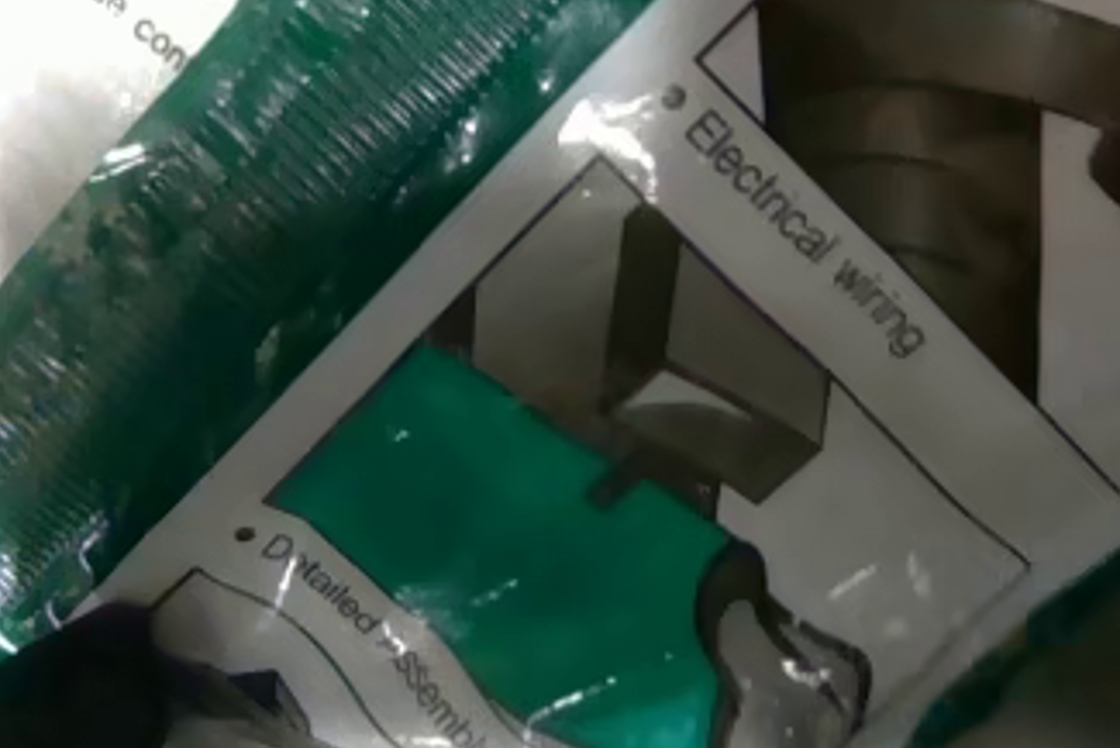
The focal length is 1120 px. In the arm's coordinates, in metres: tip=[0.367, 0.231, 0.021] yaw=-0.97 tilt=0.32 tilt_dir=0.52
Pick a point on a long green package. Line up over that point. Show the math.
Long green package: at (928, 46)
Spot straight below the gripper: (637, 650)
Error right in the picture ≈ 0.022 m
Error up in the picture ≈ 0.054 m
Picture right, in the arm's axes = (cos(yaw), sin(yaw)) = (cos(-0.97), sin(-0.97)) = (0.565, -0.825)
Picture up, in the arm's axes = (-sin(yaw), cos(yaw)) = (0.825, 0.565)
Move = error right * picture right + error up * picture up = 0.022 * (0.565, -0.825) + 0.054 * (0.825, 0.565) = (0.057, 0.012) m
New position = tip + move = (0.367, 0.231) + (0.057, 0.012) = (0.424, 0.243) m
Distance to move = sqrt(0.057^2 + 0.012^2) = 0.058 m
Lined up to begin with (within 0.02 m)? 0.058 >= 0.02, so no
